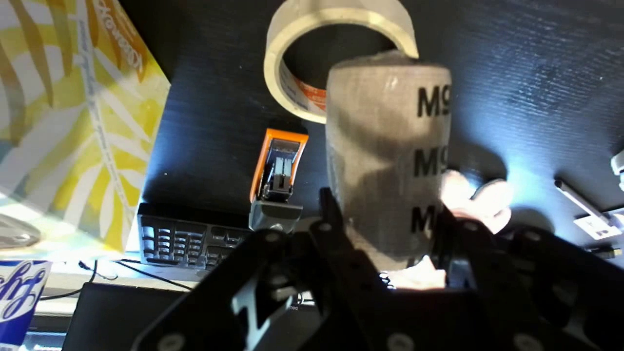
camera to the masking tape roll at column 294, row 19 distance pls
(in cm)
approx. 18.8 cm

